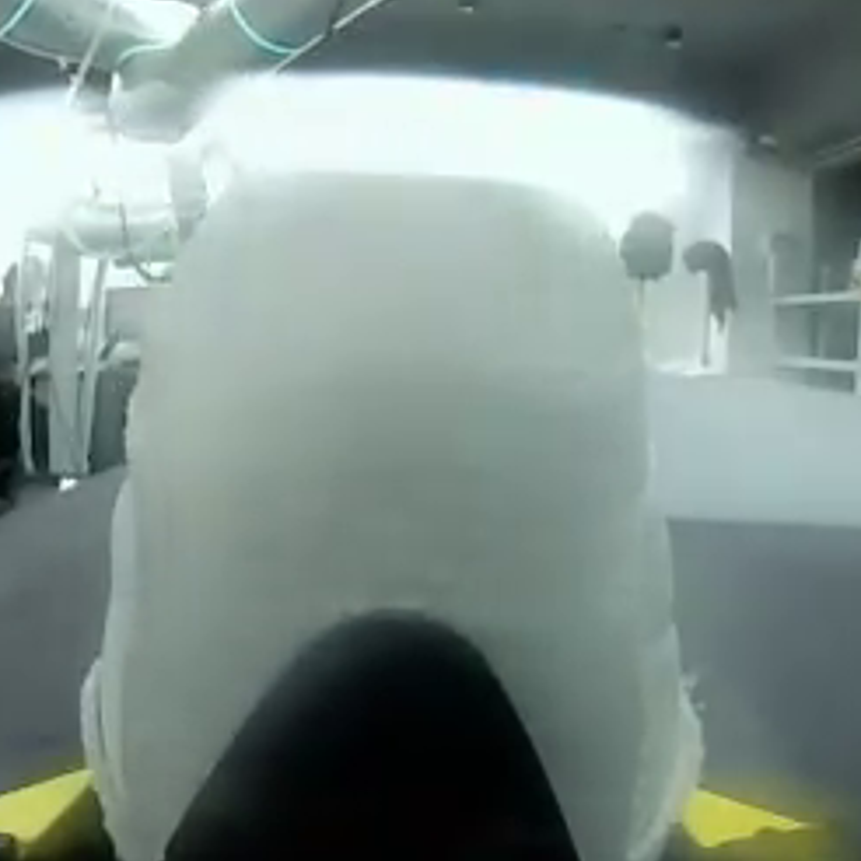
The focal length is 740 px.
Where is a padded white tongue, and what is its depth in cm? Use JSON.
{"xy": [390, 397], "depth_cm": 7.4}
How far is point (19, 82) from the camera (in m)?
3.901
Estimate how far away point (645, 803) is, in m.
0.084
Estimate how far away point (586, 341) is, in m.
0.076
